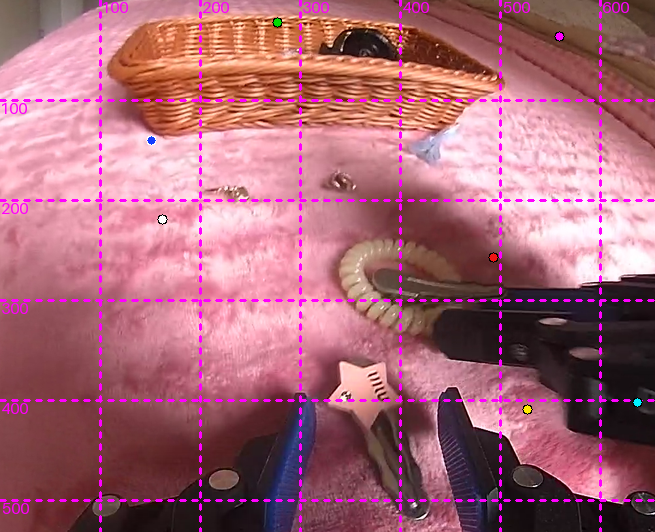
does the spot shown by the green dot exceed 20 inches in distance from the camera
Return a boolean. false
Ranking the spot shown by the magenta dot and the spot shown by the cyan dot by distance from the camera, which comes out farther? the spot shown by the magenta dot
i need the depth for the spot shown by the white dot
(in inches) about 7.5 inches
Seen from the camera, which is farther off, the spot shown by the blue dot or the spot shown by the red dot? the spot shown by the blue dot
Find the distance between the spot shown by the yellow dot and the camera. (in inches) about 5.1 inches
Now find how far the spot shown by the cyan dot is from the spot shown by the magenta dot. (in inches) about 47.9 inches
